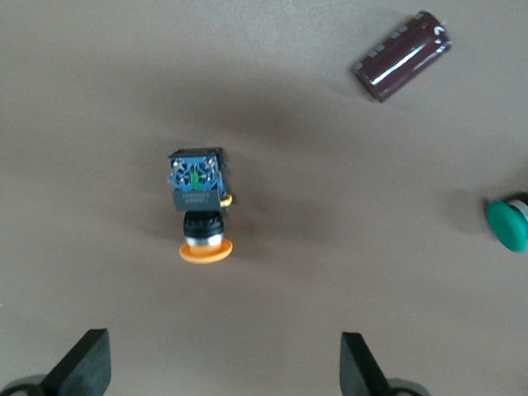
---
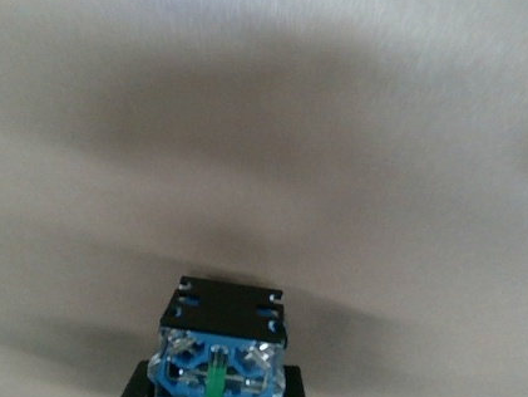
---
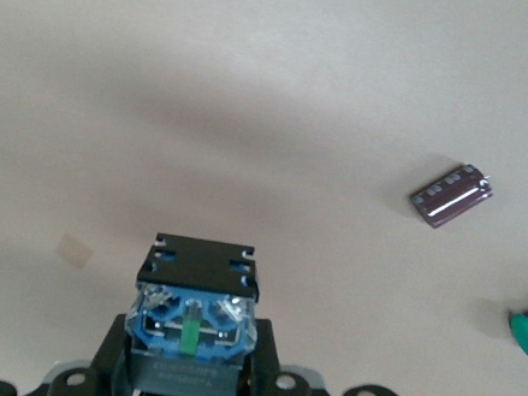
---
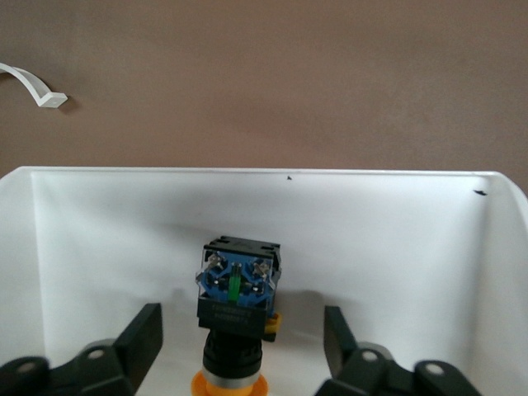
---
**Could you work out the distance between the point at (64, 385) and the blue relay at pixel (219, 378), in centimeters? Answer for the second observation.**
7.5

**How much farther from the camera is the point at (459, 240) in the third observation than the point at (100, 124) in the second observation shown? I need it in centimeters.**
26.0

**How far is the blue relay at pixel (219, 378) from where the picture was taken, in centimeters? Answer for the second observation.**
12.9

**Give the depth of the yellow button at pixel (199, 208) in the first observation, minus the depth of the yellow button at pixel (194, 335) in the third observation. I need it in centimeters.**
13.9

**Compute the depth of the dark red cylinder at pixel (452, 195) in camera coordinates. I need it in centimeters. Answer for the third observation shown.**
36.7

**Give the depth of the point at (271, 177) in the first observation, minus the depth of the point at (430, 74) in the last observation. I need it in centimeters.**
-4.6

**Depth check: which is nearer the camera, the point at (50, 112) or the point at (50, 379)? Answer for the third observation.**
point at (50, 379)

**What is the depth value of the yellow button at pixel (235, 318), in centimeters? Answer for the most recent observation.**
13.1

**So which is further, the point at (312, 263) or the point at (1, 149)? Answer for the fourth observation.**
point at (1, 149)

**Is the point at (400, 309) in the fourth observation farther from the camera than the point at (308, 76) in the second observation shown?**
Yes.

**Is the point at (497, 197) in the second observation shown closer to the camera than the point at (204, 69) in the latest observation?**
Yes.

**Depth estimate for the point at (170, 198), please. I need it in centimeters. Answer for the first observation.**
29.8

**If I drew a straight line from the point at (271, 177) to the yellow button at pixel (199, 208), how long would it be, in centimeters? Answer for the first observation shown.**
5.7

